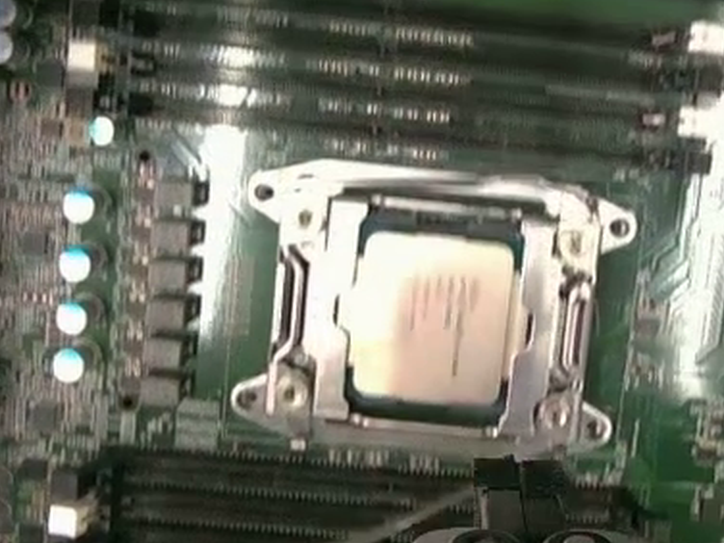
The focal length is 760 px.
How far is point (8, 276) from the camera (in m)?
0.20
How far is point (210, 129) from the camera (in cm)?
20.1
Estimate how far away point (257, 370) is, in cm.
20.6
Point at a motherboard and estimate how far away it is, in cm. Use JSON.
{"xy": [249, 237], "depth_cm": 20.4}
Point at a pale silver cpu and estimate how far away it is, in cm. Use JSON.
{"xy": [432, 314], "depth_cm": 19.9}
